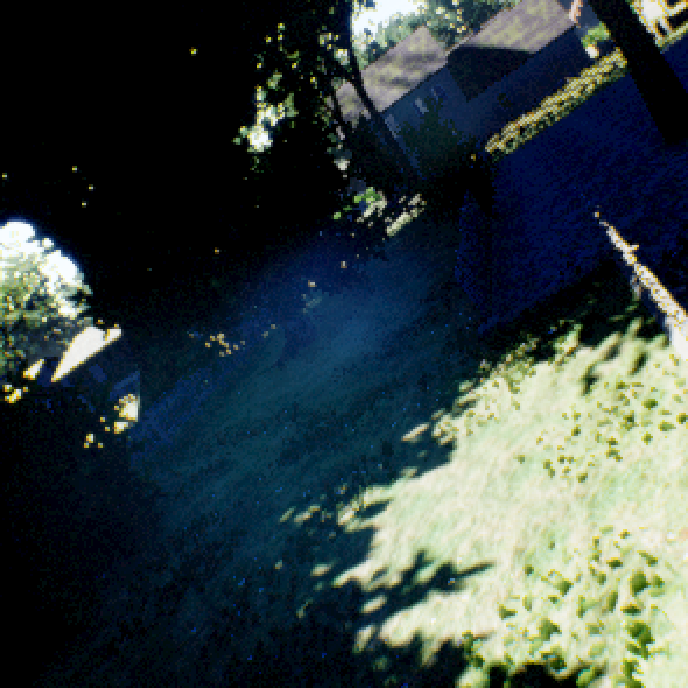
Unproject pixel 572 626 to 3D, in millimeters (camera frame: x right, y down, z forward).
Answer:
(1607, 1910, 5619)

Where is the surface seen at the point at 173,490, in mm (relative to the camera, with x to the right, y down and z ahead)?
(-3944, 3232, 18582)

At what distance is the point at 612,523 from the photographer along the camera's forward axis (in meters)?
6.25

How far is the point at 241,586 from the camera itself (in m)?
10.5

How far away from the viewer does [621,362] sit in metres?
8.49

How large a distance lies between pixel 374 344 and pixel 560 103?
24.4 metres

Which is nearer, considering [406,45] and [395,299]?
[395,299]

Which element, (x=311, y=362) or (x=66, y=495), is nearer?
(x=66, y=495)

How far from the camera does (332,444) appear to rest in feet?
43.0

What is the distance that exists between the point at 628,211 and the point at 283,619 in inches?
362

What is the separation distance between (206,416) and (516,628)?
2366cm

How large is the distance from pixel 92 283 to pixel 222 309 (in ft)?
14.6

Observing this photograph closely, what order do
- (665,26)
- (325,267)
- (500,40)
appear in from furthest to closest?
(500,40), (665,26), (325,267)

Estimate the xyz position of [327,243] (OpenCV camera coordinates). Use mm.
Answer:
(-652, -4085, 29327)

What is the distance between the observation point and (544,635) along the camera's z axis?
5.66m

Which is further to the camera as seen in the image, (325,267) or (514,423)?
(325,267)

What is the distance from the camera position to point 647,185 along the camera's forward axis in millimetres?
14080

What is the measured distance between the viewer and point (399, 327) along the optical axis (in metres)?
22.3

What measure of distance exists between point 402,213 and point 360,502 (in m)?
34.8

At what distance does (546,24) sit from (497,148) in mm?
23313

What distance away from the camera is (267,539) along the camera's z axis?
11.4m

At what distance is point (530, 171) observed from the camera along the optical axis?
26.2m

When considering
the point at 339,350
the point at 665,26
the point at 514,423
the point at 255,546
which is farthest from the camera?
the point at 665,26
